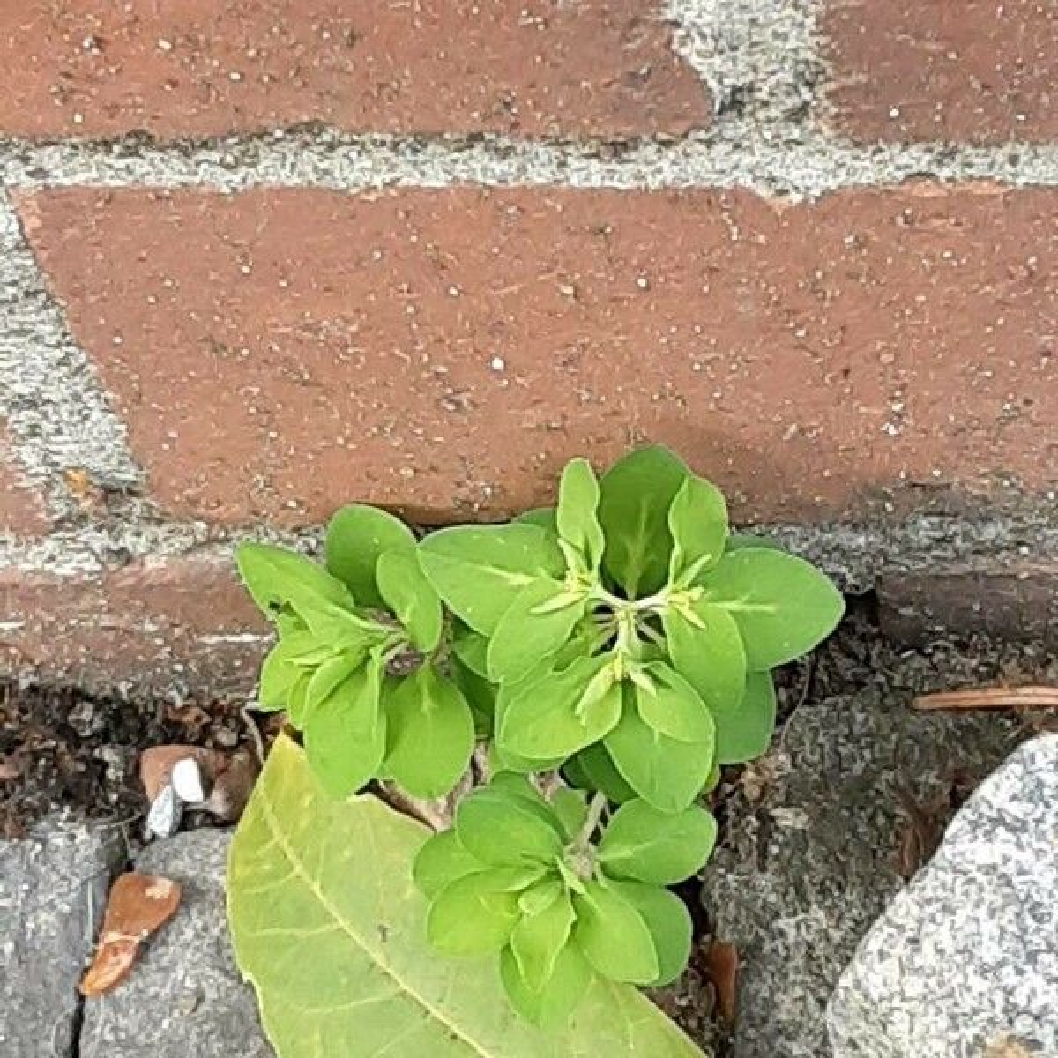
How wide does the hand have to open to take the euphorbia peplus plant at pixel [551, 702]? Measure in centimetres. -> It's about 9.4 centimetres across.
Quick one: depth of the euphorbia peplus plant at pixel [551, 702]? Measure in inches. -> Depth: 20.8 inches.
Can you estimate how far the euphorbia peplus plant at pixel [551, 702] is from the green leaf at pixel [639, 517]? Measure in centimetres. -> 4.2 centimetres
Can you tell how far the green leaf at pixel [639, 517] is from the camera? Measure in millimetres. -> Its depth is about 548 millimetres.
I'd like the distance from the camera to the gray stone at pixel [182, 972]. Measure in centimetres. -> 63.6 centimetres, roughly.
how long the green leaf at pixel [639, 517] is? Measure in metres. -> Estimated 0.028 metres.
